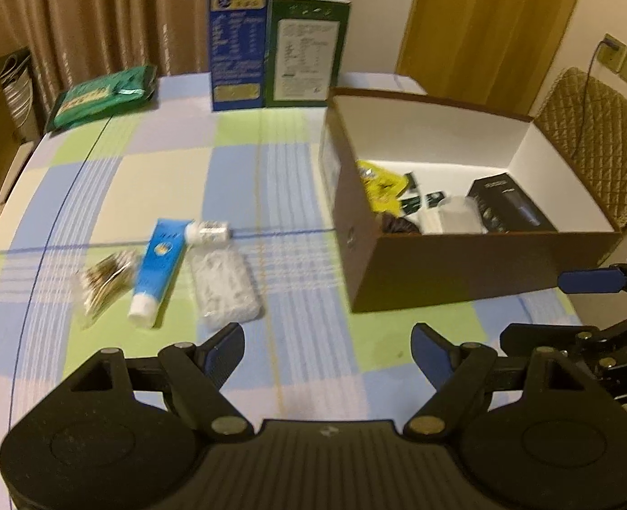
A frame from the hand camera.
Depth check: which is nearer the camera, the quilted chair at x=603, y=138 or the brown cardboard box at x=467, y=269?
=> the brown cardboard box
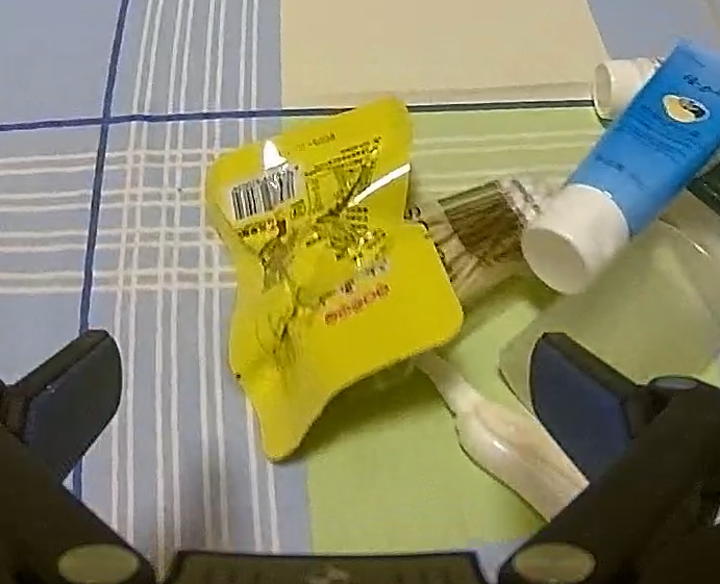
Depth check: which is nearer the camera, point x=490, y=105 or the yellow packet at x=333, y=261?
=> the yellow packet at x=333, y=261
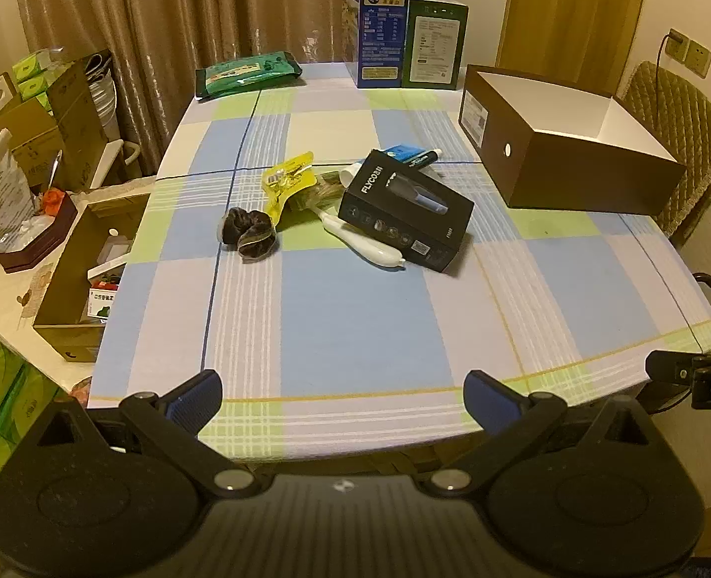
Depth check: which is nearer the camera, the blue tube at x=416, y=156 or the black FLYCO box at x=406, y=211?
=> the black FLYCO box
